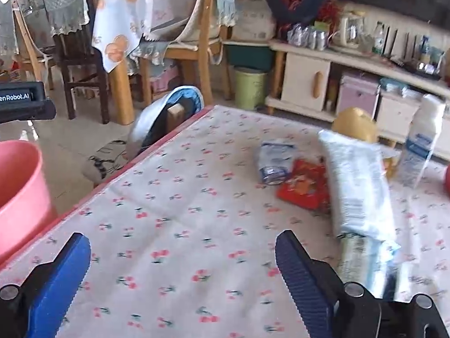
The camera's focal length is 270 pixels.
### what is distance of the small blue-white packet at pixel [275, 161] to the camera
343 mm.

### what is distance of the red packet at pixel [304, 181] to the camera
309 mm.

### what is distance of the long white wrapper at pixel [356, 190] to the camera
258 mm.

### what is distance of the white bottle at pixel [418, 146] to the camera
280 mm.

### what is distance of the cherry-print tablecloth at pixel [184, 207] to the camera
307 mm.

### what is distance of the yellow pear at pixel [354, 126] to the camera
343 mm.

